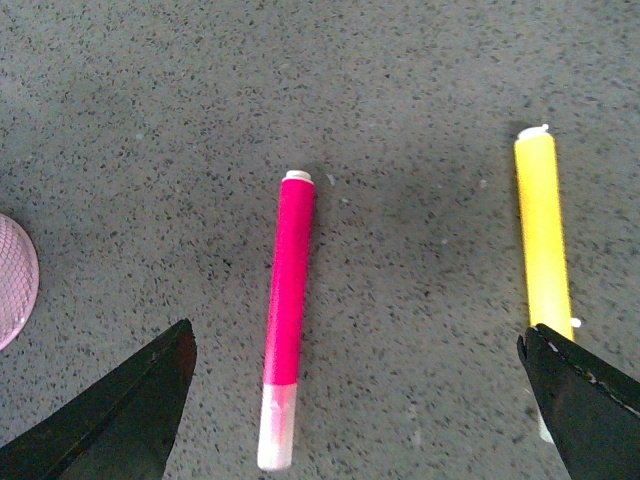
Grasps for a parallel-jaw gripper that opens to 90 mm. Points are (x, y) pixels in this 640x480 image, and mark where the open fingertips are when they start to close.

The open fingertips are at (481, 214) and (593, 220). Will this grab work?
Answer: Yes

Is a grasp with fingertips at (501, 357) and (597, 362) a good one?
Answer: No

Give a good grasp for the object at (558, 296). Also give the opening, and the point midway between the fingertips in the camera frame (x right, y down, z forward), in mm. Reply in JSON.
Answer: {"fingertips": [[492, 230], [583, 226]], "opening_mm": 37, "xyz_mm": [93, -7, 170]}

